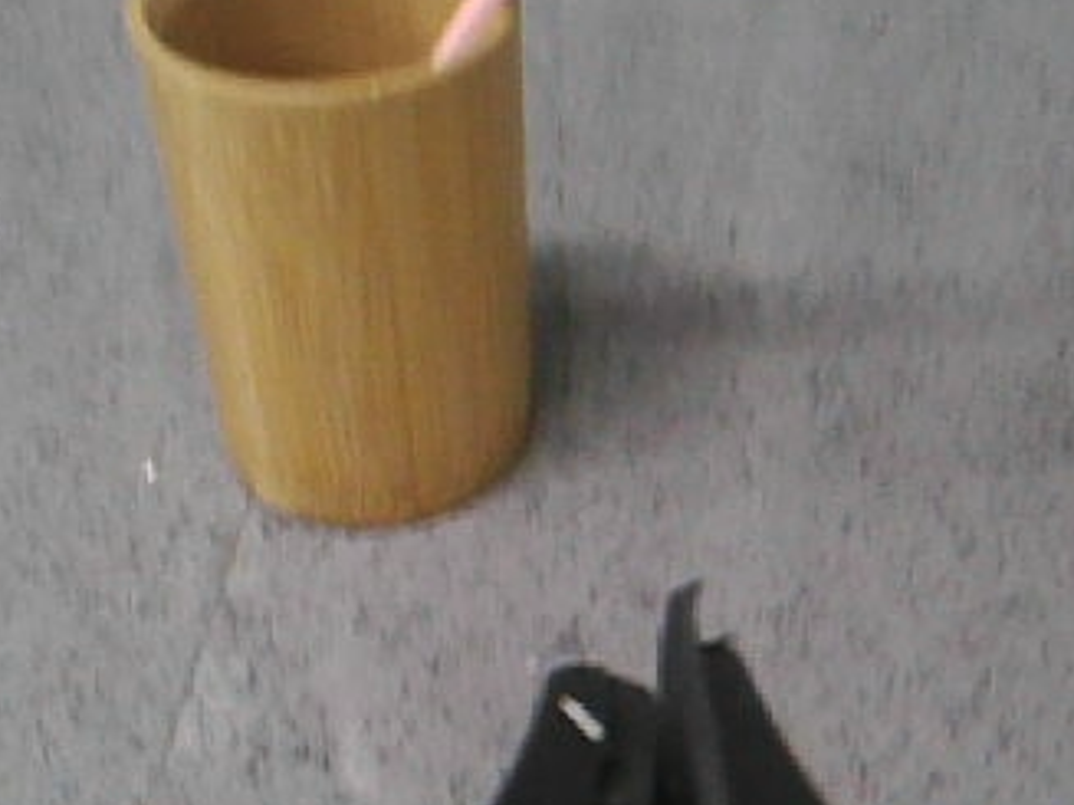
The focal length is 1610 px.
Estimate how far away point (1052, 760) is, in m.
0.350
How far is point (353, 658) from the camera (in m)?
0.370
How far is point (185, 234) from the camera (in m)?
0.357
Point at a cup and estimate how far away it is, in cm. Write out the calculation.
Pixel: (349, 195)
Endpoints: (183, 250), (525, 169)
Size in the image = √((525 − 183)² + (250 − 169)²) = 351 px
Real size ≈ 7.7 cm
Distance from the camera = focal length × real size / size in the image = 1610 × 7.7 / 351 = 35.3 cm
